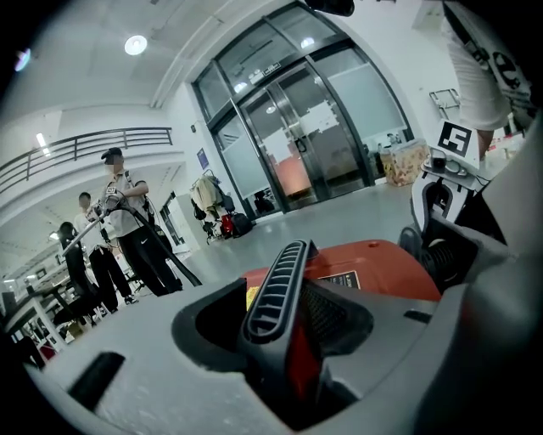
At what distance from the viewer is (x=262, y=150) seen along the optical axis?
2.408 meters

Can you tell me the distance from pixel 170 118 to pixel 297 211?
4.652 metres

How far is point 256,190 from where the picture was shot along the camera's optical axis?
284.4 centimetres

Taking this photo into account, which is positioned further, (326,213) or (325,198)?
(325,198)

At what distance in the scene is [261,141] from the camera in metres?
2.340

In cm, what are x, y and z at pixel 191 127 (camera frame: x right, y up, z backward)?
(-196.8, 219.3, -248.7)

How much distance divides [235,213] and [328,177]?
201.6cm

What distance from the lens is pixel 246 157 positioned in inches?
103.80

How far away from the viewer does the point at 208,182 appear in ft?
8.042

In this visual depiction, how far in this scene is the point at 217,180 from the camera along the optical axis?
2650 mm

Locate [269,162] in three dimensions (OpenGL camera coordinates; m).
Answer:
(-0.031, 1.077, -2.447)

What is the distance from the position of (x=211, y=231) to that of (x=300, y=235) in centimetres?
239.6

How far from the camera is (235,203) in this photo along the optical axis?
292.6 centimetres

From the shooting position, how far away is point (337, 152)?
1867mm

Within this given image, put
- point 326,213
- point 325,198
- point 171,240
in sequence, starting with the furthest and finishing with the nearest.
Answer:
1. point 171,240
2. point 325,198
3. point 326,213

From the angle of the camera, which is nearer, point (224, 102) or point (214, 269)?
point (214, 269)

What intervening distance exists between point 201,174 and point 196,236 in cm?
172.5

